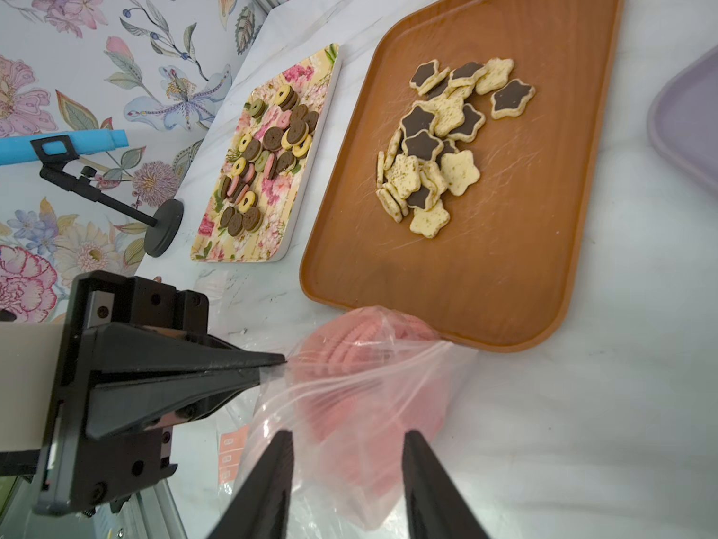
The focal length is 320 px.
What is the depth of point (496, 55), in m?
0.270
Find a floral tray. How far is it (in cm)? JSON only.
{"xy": [258, 245], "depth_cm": 39.6}
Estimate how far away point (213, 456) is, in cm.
32.1
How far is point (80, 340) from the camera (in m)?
0.149
